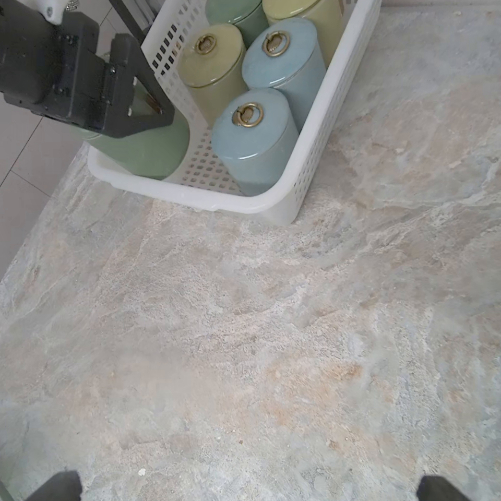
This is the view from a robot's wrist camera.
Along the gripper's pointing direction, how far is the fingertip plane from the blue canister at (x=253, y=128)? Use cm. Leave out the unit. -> 29.6
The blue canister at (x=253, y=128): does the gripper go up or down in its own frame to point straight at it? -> up
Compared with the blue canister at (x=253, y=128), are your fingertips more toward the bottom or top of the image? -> bottom
